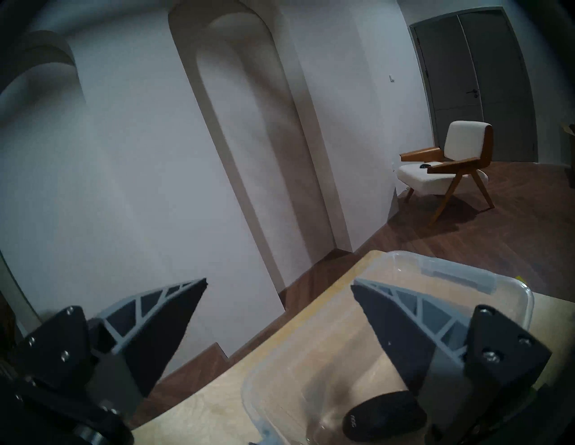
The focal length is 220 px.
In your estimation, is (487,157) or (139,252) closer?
(139,252)

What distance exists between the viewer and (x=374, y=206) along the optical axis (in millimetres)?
2025

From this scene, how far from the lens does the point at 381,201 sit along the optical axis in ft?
6.840

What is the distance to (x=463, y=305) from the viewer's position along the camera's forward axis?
9.64 inches

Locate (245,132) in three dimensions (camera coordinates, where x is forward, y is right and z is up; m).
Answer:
(1.431, -0.252, 0.593)

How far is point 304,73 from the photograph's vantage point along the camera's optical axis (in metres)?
1.411

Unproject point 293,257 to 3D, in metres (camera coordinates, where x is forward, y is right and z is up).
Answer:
(1.786, 0.085, -0.297)

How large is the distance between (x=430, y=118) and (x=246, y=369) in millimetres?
4159

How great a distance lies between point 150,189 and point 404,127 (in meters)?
2.969

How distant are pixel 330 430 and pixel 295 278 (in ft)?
5.179

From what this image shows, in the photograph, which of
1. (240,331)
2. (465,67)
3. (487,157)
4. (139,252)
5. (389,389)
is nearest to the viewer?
(389,389)

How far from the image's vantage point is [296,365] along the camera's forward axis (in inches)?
9.29

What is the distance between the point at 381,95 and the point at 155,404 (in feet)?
11.272

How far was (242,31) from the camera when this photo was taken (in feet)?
4.316

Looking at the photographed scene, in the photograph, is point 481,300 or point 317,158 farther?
point 317,158

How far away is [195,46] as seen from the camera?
1.173m

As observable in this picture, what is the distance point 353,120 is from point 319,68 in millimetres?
489

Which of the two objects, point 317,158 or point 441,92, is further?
point 441,92

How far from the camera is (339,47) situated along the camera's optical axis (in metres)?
1.577

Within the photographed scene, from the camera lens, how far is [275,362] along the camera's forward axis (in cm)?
22.1

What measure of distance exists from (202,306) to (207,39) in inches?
64.48

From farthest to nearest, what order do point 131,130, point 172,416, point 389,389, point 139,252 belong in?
point 139,252, point 131,130, point 172,416, point 389,389

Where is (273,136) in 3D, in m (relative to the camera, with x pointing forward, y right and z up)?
(1.554, -0.073, 0.612)
